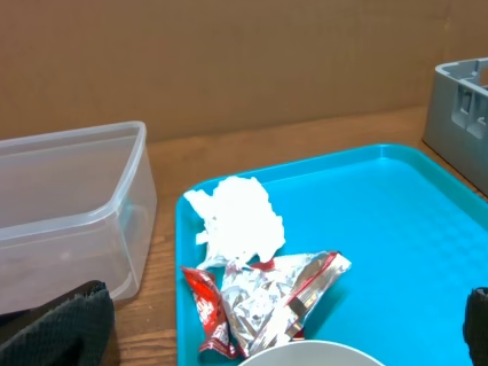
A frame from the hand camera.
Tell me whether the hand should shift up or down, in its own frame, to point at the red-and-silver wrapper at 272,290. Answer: down
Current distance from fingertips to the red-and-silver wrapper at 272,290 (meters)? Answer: roughly 0.190 meters
